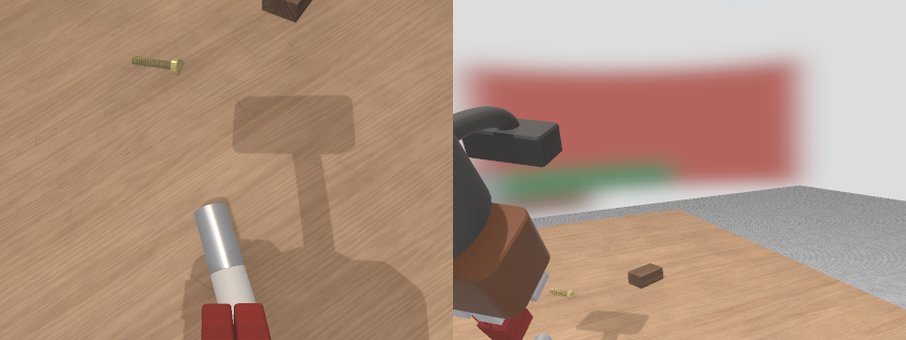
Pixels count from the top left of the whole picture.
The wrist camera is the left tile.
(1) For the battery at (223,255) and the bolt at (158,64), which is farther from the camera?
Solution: bolt
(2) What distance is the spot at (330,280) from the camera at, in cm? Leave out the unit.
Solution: 17.9
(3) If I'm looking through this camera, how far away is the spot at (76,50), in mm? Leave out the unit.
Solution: 262
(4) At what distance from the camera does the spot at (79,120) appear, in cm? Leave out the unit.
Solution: 23.5
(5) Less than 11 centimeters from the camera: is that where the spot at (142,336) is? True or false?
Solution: False.
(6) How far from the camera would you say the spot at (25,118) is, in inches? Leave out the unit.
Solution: 9.5
